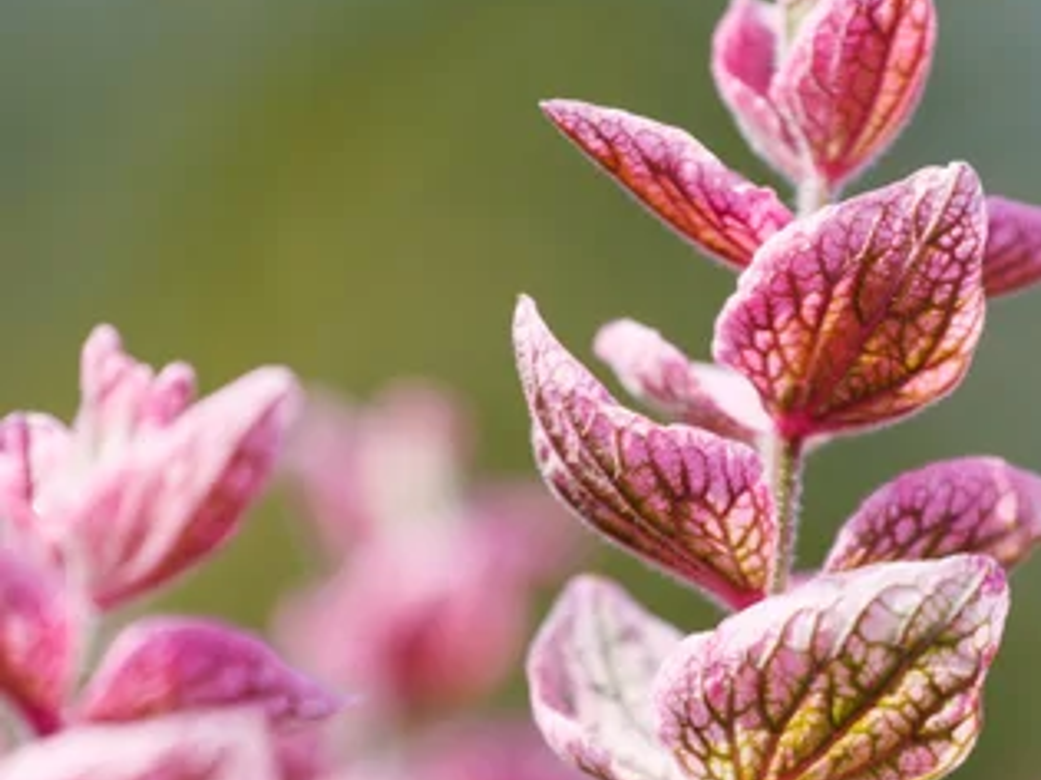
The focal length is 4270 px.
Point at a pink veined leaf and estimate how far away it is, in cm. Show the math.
Pixel: (837, 689)
Edge pixels: (675, 755), (1002, 619)
Size in pixels = √((1002 - 675)² + (755 - 619)²) = 354 px
Real size ≈ 2.8 cm
Distance = focal length × real size / size in pixels = 4270 × 2.8 / 354 = 33.8 cm
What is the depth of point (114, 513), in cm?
38.0
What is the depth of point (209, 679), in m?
0.372
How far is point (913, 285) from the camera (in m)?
0.339
